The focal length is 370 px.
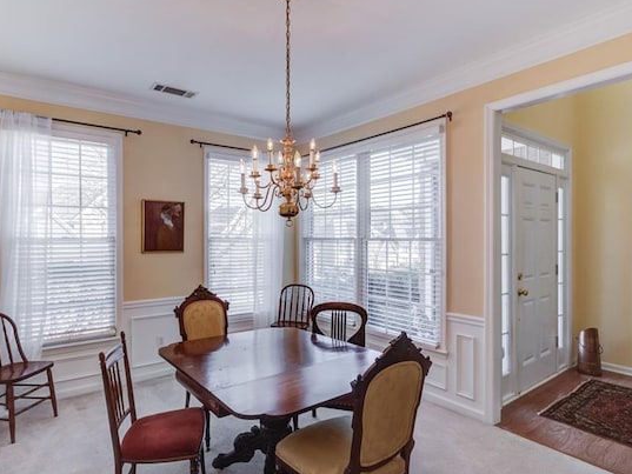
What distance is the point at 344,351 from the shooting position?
2.59m

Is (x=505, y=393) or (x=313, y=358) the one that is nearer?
(x=313, y=358)

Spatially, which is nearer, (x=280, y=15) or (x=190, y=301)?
(x=280, y=15)

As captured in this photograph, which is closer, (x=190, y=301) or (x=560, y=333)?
(x=190, y=301)

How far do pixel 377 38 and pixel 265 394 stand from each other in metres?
2.45

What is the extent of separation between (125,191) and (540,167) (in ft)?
14.2

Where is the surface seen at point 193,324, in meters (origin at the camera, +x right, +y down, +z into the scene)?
(-1.02, 0.73, 3.05)

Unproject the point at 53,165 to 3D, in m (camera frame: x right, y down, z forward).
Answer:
(-2.45, -0.67, 3.33)

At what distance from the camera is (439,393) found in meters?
3.45

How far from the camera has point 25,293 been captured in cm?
311

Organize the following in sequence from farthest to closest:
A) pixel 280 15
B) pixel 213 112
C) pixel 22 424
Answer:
1. pixel 213 112
2. pixel 22 424
3. pixel 280 15

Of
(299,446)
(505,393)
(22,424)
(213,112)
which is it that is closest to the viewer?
(299,446)

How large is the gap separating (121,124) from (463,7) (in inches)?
127

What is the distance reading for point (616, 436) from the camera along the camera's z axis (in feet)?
9.66

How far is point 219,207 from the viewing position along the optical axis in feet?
14.5

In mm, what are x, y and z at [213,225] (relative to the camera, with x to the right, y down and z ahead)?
(-1223, -139, 4364)

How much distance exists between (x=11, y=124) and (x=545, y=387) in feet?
18.4

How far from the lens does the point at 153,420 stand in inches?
82.4

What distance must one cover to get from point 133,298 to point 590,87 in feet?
14.0

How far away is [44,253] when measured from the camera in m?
3.22

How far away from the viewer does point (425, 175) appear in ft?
11.7

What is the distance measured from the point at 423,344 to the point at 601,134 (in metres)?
3.30

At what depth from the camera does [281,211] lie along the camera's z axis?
2282 millimetres
